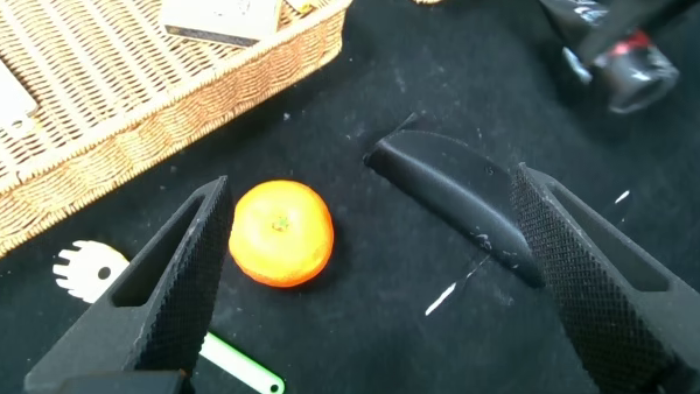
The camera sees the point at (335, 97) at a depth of 34 centimeters.
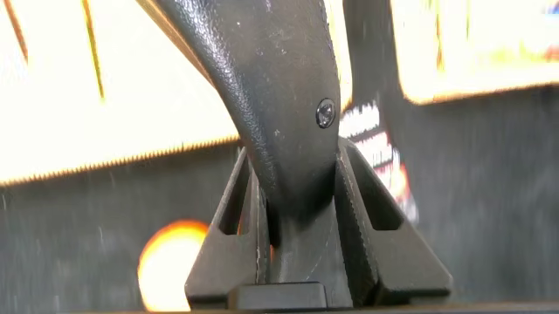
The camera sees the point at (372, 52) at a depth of 31 centimeters.
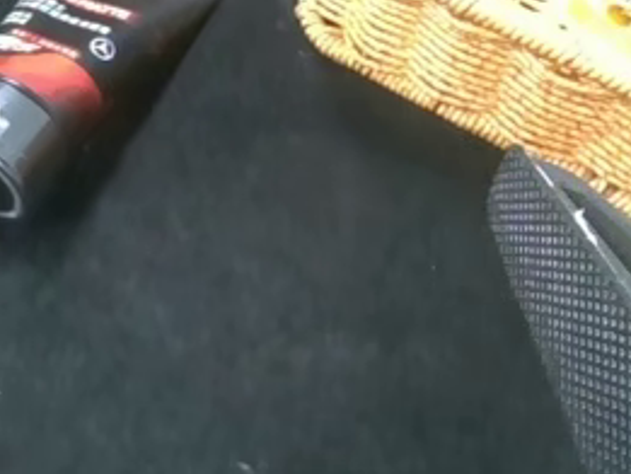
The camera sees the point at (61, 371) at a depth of 26 centimeters.
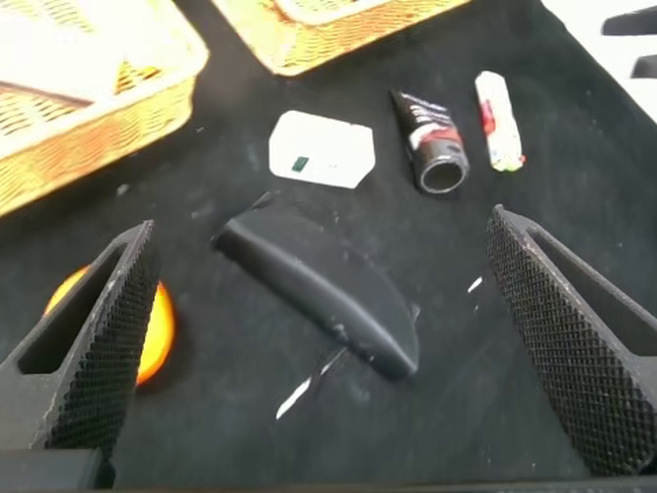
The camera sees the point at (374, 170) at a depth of 43 centimeters.
